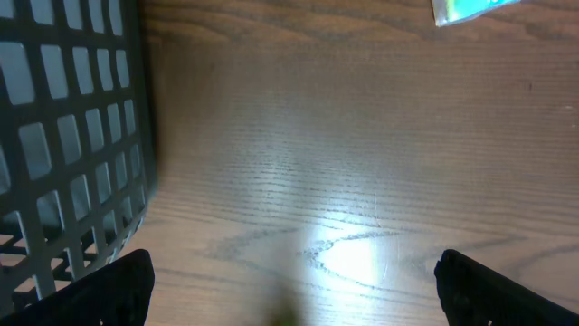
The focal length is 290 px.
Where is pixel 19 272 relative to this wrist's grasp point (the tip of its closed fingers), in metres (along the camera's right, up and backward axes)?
(-0.121, -0.015, -0.035)

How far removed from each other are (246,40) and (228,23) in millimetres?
20

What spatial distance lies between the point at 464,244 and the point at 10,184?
1.137 feet

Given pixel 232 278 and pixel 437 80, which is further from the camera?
pixel 232 278

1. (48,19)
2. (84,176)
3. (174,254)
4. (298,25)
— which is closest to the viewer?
(48,19)

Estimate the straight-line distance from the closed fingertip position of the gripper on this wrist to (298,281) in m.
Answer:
0.249

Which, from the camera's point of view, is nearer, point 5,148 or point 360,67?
point 5,148

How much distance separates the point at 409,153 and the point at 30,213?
0.879ft

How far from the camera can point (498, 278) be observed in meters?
0.073

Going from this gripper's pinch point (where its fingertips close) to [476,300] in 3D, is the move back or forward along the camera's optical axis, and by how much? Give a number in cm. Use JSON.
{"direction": "back", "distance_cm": 2.3}

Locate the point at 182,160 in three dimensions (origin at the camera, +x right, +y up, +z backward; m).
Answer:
(-0.109, 0.003, -0.292)

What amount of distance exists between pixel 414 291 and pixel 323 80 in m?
0.243

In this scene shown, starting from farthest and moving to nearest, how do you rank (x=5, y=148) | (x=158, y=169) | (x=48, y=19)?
1. (x=158, y=169)
2. (x=48, y=19)
3. (x=5, y=148)

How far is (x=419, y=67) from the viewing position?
0.245 meters

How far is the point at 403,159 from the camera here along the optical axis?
27.2 centimetres

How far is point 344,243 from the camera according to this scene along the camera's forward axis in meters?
0.305

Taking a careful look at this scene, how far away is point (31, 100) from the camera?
0.136m

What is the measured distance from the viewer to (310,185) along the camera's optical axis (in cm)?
28.8

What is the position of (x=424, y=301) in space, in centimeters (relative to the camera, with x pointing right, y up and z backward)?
(14.5, -15.0, -31.8)

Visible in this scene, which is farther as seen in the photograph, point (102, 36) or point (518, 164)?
point (518, 164)

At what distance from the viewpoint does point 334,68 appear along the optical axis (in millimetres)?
252

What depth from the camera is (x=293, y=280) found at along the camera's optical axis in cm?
32.5

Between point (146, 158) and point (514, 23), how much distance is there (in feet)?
1.069

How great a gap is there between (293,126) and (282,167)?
0.138ft

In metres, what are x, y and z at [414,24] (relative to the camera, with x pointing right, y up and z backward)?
(0.099, 0.112, -0.236)

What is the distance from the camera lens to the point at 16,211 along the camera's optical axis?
0.425 feet

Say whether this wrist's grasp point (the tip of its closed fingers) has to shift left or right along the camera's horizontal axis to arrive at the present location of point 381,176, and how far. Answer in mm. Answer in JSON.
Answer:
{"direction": "right", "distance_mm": 85}
